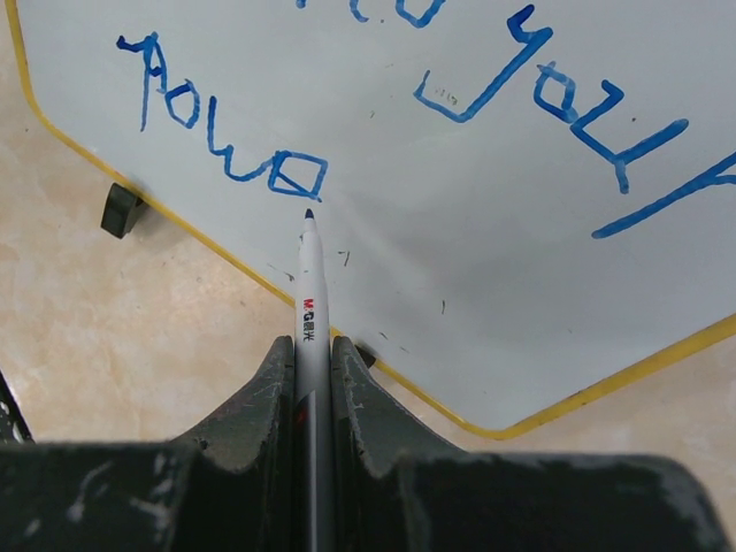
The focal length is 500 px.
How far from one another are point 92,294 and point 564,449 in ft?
0.928

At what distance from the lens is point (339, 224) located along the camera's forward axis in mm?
203

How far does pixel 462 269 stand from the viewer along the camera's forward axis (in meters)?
0.189

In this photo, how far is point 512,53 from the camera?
0.134m

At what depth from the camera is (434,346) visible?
0.226m

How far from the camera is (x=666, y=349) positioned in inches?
6.80

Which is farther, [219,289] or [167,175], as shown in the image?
[219,289]

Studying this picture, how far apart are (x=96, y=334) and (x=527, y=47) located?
26.6cm

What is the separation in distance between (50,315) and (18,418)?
0.066 metres

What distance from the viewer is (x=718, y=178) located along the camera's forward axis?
133 mm

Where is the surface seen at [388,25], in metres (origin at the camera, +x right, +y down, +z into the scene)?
(0.005, -0.072, 0.143)

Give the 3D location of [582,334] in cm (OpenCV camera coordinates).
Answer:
(7.7, 2.1, 18.4)

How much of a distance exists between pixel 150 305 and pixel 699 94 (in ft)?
0.867

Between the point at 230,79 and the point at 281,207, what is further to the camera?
the point at 281,207

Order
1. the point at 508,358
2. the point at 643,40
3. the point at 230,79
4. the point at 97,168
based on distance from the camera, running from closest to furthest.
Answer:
the point at 643,40 < the point at 230,79 < the point at 508,358 < the point at 97,168

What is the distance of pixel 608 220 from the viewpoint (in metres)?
0.153

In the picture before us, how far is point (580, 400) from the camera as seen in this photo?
0.677ft

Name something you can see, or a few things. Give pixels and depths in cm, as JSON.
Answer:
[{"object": "white marker", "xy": [311, 299], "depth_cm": 14.8}]
